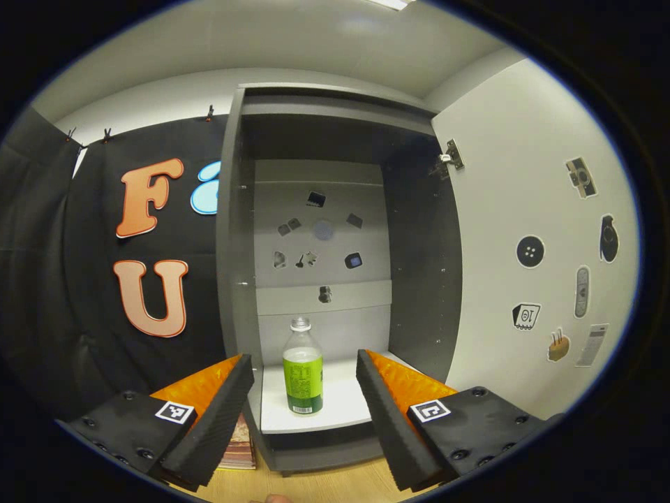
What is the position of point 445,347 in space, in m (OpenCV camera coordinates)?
(0.222, 0.207, 0.360)

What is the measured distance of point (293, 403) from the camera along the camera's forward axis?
28.8 cm

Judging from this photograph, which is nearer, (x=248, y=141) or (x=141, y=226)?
(x=248, y=141)

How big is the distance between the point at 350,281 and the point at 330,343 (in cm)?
19.1

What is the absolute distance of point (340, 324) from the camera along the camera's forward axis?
0.541m

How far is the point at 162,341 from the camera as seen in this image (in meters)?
0.551

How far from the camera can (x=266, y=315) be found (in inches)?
19.52

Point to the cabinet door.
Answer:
[528,209]

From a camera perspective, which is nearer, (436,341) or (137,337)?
(436,341)

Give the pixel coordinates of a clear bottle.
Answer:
(303,381)

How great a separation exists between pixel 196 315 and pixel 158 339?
0.209m

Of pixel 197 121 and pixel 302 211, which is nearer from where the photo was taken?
pixel 302 211

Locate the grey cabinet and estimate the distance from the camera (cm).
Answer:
[232,279], 23.6 cm

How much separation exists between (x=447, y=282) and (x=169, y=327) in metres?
0.824

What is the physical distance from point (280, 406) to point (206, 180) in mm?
793

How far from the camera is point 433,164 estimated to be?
392 millimetres

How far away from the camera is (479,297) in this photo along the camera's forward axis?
0.963 feet

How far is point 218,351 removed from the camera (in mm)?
602

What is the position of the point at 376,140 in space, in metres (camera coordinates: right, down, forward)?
(0.097, -0.269, 0.420)

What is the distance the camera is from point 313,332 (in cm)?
51.8
